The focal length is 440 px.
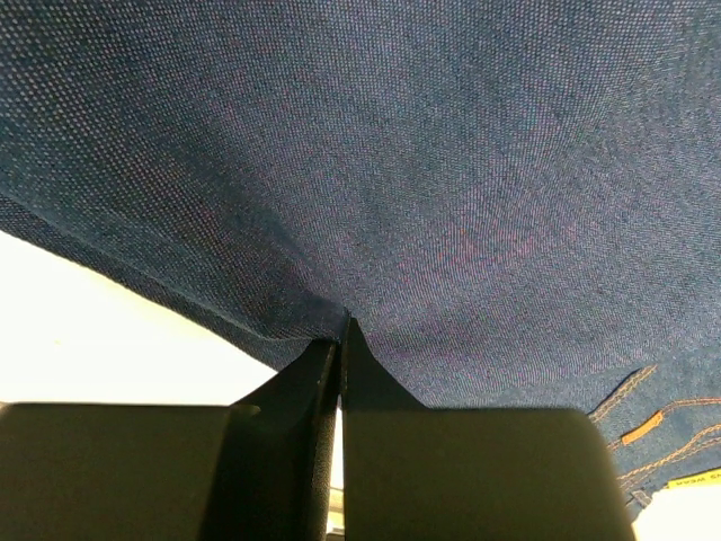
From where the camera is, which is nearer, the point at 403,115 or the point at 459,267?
the point at 403,115

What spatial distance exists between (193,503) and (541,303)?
0.156m

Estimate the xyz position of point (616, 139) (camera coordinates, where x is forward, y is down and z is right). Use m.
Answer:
(0.127, -0.040, 0.074)

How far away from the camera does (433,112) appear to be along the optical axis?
11.2 centimetres

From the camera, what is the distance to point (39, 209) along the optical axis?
9.6 cm

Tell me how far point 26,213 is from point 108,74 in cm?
3.9

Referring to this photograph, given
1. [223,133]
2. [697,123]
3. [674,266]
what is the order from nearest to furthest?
1. [223,133]
2. [697,123]
3. [674,266]

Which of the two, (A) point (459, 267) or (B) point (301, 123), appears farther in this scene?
(A) point (459, 267)

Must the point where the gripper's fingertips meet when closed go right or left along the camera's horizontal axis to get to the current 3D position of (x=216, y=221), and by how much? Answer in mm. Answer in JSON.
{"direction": "left", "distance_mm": 30}

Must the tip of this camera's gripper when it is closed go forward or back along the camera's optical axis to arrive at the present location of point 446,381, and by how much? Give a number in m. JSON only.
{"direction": "forward", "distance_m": 0.041}

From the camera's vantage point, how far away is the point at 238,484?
37mm

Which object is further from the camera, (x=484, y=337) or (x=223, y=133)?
(x=484, y=337)

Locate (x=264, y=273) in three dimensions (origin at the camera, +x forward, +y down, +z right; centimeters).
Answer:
(12.4, -0.1, -2.7)

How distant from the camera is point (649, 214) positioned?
0.482ft

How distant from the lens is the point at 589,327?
0.178m

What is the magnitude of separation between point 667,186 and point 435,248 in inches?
3.08

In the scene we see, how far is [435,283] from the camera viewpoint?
14.7 centimetres

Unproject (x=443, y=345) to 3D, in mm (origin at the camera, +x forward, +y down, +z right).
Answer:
(175, 27, 33)

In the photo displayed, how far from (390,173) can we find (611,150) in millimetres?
67

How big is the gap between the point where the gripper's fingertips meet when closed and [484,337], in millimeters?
61

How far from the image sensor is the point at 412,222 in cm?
13.1

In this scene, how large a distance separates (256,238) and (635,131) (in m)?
0.113

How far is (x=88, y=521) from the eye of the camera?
2.9cm

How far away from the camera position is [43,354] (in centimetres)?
13.1

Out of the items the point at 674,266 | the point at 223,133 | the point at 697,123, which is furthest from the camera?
the point at 674,266

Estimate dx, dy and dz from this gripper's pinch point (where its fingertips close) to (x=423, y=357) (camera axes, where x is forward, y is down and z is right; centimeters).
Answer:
(2.9, 1.6, 3.1)

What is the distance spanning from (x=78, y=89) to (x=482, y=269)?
119 mm
